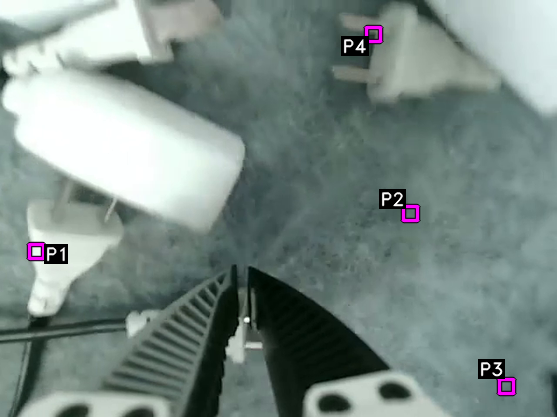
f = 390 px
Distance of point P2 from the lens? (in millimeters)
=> Around 131 millimeters.
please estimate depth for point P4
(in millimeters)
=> It's 112 millimeters away.
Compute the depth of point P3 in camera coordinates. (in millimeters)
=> Looks like 160 millimeters.
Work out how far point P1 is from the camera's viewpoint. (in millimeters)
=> It's 112 millimeters away.
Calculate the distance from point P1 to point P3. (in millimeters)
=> The distance is about 179 millimeters.
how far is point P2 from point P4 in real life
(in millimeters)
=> Around 57 millimeters, point to point.
